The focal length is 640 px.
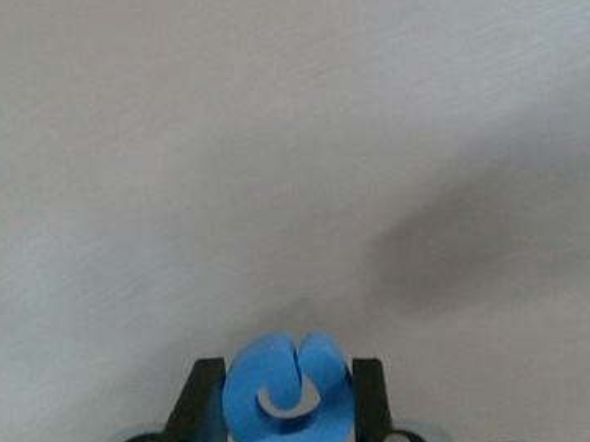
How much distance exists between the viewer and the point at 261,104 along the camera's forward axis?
20.7 centimetres

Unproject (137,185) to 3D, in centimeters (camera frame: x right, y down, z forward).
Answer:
(-5.4, -1.3, 22.1)

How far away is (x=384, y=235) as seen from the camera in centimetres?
20.5

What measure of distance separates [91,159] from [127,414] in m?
0.092

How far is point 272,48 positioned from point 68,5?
0.074 meters

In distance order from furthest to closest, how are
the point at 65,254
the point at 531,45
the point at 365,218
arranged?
the point at 65,254 > the point at 365,218 > the point at 531,45

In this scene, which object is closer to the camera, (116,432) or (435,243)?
(435,243)

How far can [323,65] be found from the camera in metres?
0.200

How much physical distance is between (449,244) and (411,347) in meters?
0.036

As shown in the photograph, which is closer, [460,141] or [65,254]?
[460,141]

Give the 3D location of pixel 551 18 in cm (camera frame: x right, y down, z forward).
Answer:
(7.7, -6.1, 18.3)

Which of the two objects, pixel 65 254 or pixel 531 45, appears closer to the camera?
pixel 531 45

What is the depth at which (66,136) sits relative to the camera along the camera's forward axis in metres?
0.224

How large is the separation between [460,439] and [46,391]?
0.484ft

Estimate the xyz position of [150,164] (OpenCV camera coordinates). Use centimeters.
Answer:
(-4.9, -2.0, 21.9)

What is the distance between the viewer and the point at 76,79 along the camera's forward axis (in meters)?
0.220

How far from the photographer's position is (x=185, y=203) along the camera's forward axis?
219 millimetres

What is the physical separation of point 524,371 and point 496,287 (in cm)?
2.8

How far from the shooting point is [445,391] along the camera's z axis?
8.25 inches

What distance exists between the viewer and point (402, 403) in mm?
213

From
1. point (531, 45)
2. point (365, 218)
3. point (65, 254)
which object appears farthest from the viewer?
point (65, 254)

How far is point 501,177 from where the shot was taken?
7.64 inches

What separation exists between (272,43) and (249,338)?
99 mm
